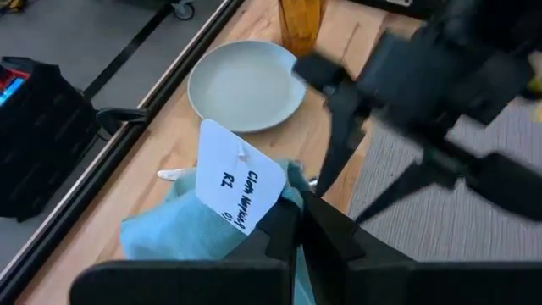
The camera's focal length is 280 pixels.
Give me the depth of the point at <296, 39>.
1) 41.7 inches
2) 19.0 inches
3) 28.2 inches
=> 2)
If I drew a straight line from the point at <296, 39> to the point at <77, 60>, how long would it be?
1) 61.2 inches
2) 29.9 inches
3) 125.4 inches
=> 1)
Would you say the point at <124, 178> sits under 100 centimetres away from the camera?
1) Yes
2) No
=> 1)
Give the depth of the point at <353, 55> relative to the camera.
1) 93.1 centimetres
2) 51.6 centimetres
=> 2)
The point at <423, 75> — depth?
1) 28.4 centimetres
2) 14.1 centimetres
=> 2)
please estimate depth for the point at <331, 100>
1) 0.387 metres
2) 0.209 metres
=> 2)
